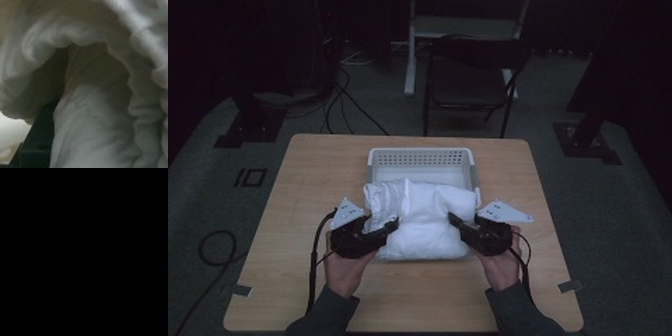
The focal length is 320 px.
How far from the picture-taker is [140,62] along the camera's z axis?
0.062 metres

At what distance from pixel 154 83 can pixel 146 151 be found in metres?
0.014

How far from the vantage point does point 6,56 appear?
0.285 ft

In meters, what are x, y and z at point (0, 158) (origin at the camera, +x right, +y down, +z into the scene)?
(-0.054, 0.049, 0.208)

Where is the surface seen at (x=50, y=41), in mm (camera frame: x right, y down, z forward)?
(-7, -9, 74)

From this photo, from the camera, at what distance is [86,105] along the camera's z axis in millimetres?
77

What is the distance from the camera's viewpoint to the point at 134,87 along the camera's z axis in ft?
0.211

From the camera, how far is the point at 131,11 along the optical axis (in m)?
0.056

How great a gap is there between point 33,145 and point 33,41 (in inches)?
1.00

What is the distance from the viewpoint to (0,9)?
0.290 feet

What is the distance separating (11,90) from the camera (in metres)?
0.092

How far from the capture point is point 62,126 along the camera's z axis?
0.079 meters

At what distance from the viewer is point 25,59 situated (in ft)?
0.264

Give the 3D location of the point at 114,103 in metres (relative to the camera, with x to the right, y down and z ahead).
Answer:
(0.007, 0.005, 0.074)
